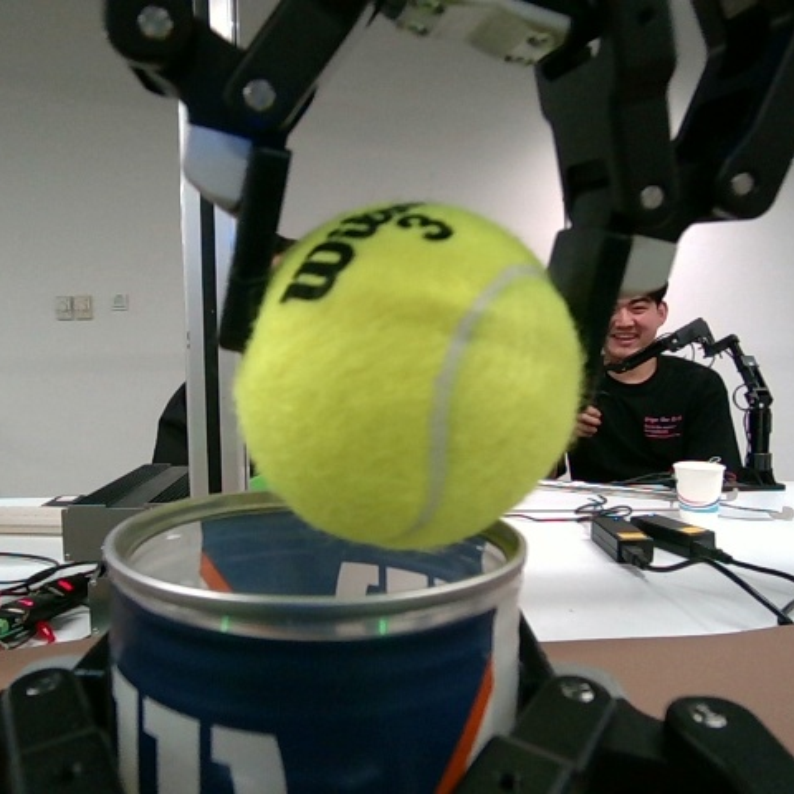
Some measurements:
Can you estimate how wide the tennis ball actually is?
approximately 6.0cm
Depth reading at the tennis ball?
approximately 9.9cm
